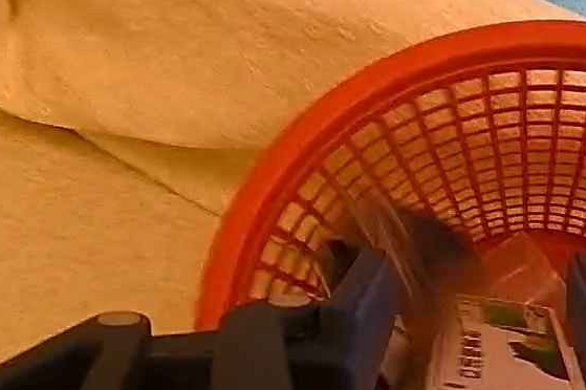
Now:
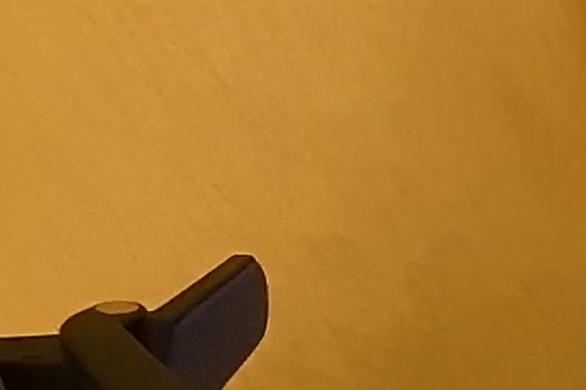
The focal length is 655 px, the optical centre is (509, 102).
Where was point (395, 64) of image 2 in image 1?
out of view
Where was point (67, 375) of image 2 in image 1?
on the gripper
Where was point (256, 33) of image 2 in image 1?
out of view
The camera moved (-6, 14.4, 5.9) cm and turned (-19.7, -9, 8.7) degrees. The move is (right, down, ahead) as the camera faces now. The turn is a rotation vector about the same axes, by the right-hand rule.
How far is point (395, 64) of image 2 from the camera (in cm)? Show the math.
In image 1: out of view, so can't triangulate
Estimated depth ≈ 23.0 cm
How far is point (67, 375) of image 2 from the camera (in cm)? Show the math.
In image 1: it moves with the camera, so can't triangulate
Estimated depth ≈ 7.2 cm
